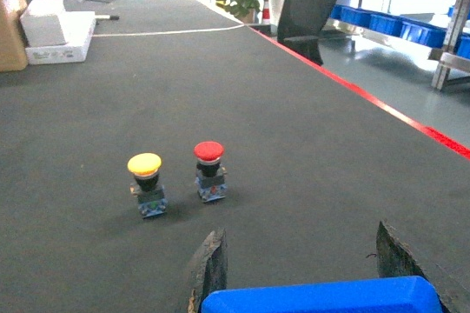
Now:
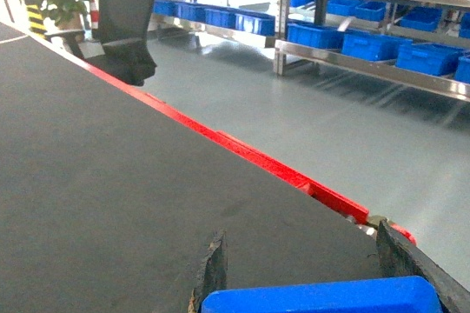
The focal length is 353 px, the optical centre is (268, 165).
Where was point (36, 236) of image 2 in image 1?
[300, 176]
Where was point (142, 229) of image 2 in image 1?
[381, 190]
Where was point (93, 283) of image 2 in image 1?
[353, 219]
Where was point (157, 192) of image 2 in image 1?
[385, 165]
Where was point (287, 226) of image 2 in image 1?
out of view
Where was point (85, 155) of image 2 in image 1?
[316, 125]
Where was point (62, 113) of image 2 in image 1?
[288, 89]
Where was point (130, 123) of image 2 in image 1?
[346, 106]
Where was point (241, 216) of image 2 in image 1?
[469, 201]
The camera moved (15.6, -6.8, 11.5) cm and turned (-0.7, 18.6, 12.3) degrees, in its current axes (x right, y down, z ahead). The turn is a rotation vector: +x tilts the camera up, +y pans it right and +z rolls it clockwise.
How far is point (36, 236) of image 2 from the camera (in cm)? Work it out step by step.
Match in image 1: (300, 176)
Lens distortion: small
With the camera's turn undone = (300, 176) rotated by (0.7, -18.6, -12.3) degrees = (186, 177)
Shift in x = 186 - 36 = 150 px
Pixels from centre = 186 - 268 = -82 px
Depth = (focal length * move right - pixels from centre * move ahead) / shift = (353 * 15.6 - (-82) * 11.5) / 150 = (5506.8 - (-943)) / 150 = 6449.8 / 150 = 43.0 cm
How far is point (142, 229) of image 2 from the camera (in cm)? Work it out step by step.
Match in image 1: (381, 190)
Lens distortion: small
With the camera's turn undone = (381, 190) rotated by (0.7, -18.6, -12.3) degrees = (266, 173)
Shift in x = 266 - 142 = 124 px
Pixels from centre = 266 - 268 = -2 px
Depth = (focal length * move right - pixels from centre * move ahead) / shift = (353 * 15.6 - (-2) * 11.5) / 124 = (5506.8 - (-23)) / 124 = 5529.8 / 124 = 44.6 cm
